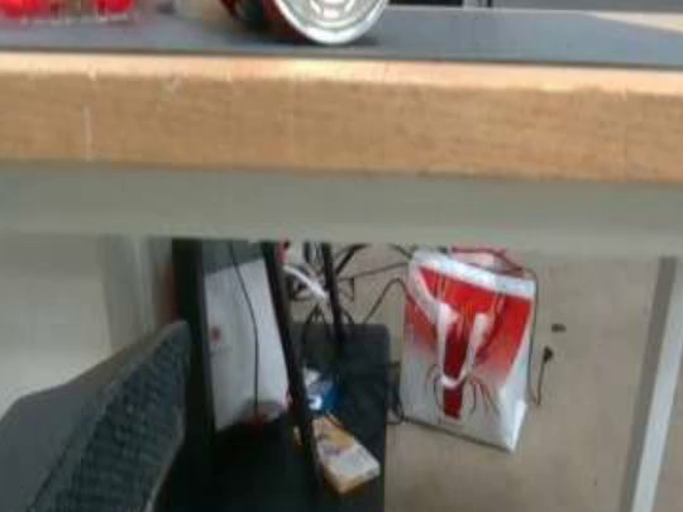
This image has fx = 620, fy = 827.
- What's the distance to the point at <15, 14> from the camera position?
- roughly 12.2 in
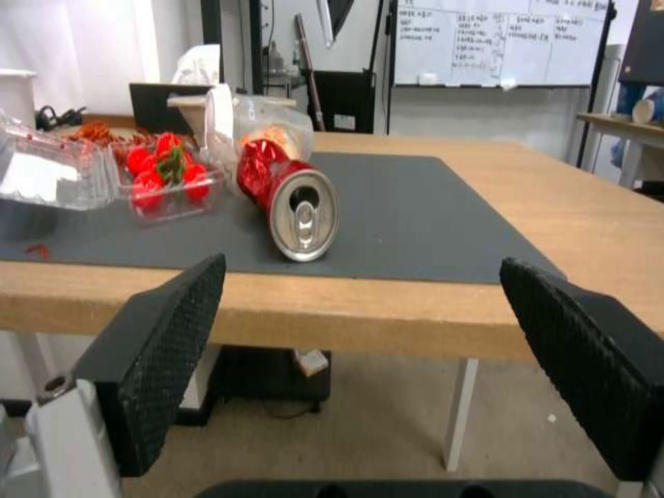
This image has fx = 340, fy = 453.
- What's the distance to the point at <328, 80> from the camera position?
- roughly 103.4 in
